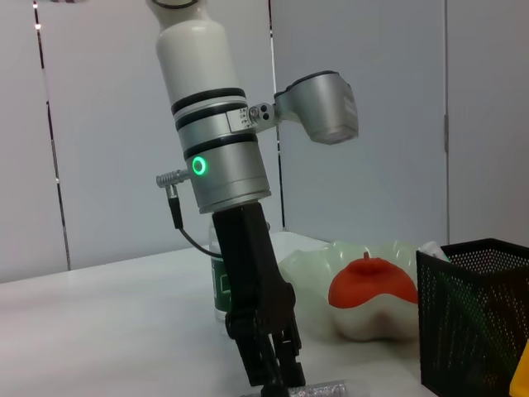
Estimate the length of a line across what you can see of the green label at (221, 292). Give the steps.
Physical size ≈ 5.3 cm
Edges: (219, 260), (223, 311)
Size in the image = √((223 - 219)² + (311 - 260)²) = 51 px
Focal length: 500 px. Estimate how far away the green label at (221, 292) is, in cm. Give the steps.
Distance from the camera = focal length × physical size / size in the image = 500 × 5.3 / 51 = 52.0 cm
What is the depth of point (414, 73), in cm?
68.2
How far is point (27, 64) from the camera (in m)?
0.791
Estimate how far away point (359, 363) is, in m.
0.449
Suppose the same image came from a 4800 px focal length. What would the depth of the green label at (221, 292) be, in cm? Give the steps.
Distance from the camera = focal length × physical size / size in the image = 4800 × 5.3 / 51 = 498.8 cm
